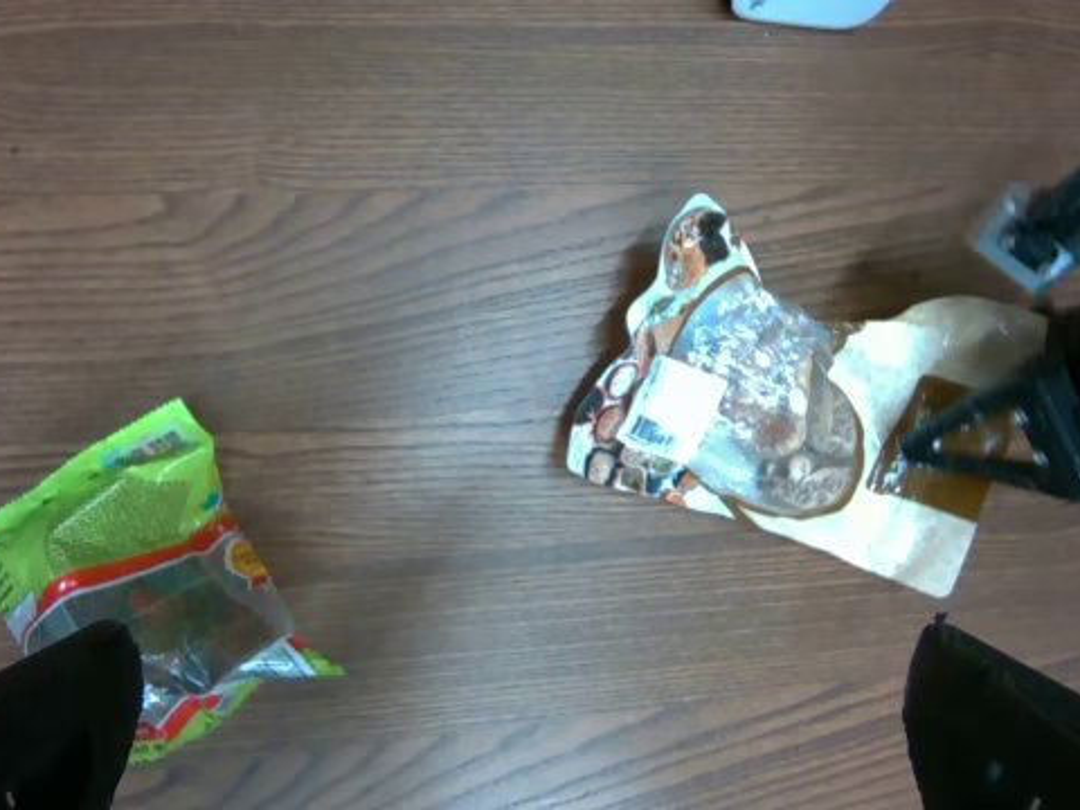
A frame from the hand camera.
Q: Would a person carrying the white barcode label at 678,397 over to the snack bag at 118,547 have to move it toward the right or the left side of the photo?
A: left
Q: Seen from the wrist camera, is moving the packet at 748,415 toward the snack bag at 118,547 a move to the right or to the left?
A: left
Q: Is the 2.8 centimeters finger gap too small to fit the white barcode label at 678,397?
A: yes
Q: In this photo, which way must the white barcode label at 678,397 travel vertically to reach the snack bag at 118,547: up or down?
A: down
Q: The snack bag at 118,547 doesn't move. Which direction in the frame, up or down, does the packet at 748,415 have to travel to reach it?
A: down
